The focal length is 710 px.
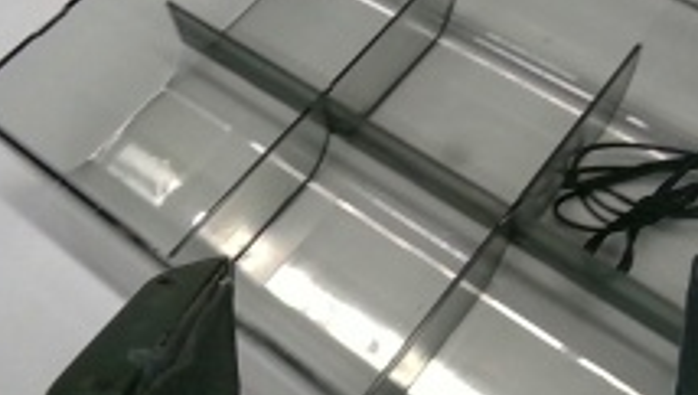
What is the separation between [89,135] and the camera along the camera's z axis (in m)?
0.219

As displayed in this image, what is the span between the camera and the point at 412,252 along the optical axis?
0.188 meters

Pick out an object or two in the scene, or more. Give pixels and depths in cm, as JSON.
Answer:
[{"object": "box", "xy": [477, 184], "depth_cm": 18.0}]

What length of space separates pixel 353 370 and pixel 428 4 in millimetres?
107

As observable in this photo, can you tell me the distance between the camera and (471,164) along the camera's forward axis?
0.199 meters

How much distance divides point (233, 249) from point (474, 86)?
0.085 metres

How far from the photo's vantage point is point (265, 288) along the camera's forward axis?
0.189 meters

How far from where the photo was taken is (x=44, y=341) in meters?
0.193

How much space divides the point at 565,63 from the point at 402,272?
0.082 meters

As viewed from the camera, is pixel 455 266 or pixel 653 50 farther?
pixel 653 50

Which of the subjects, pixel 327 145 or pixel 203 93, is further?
pixel 203 93

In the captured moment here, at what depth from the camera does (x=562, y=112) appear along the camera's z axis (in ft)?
0.666

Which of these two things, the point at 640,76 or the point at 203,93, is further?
the point at 203,93

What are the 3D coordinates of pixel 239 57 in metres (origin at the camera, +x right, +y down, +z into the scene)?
(-0.030, -0.039, 0.208)

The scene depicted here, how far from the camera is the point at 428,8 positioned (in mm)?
211

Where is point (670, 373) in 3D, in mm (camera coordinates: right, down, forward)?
(78, 42, 162)

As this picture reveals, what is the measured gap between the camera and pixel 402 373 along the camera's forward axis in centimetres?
15.7
